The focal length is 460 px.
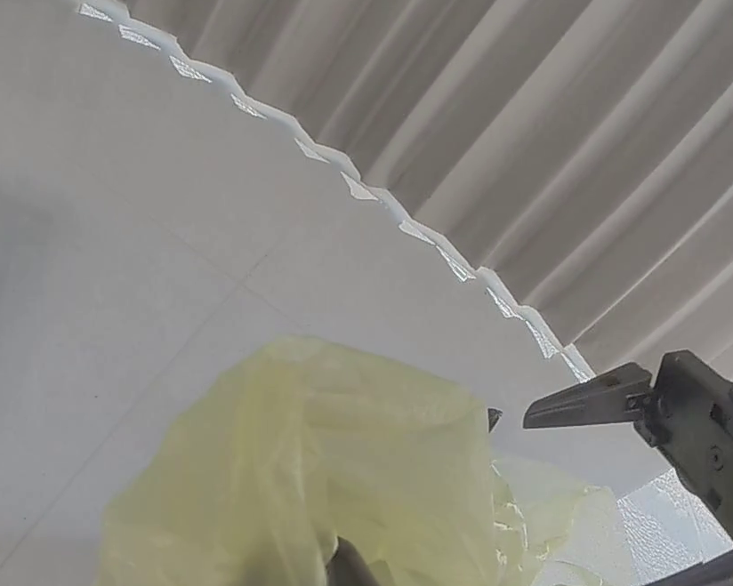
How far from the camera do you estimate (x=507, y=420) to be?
0.949m

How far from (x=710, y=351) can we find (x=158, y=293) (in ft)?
5.369

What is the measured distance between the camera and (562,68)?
1.111m

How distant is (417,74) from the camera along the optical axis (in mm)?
1182

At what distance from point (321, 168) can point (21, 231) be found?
2.872 ft

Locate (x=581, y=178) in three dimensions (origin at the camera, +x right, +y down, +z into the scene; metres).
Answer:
(0.609, -0.319, 1.247)

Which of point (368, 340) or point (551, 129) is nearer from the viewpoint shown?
point (368, 340)

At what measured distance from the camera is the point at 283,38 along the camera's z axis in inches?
45.70

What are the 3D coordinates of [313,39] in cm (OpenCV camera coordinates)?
(-12.9, -70.7, 118.7)

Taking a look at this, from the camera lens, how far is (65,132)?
2.221 feet

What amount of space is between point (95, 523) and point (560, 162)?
1.282 meters

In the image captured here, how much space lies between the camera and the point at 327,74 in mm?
1240

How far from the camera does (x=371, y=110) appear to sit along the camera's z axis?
1.273 meters

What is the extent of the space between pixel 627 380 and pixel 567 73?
3.787 feet

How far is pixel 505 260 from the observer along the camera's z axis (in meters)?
1.417

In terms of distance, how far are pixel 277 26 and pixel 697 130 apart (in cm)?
117.1

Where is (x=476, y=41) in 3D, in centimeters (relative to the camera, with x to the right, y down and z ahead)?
(29.4, -63.4, 109.3)

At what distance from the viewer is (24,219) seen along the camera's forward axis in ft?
1.653

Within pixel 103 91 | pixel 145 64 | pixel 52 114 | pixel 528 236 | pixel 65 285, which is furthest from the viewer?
pixel 528 236

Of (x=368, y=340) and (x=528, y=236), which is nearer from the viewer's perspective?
(x=368, y=340)

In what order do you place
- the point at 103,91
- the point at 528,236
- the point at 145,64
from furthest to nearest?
the point at 528,236 > the point at 145,64 > the point at 103,91

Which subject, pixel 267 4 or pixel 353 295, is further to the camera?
pixel 267 4

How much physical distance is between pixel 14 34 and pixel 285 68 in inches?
28.54
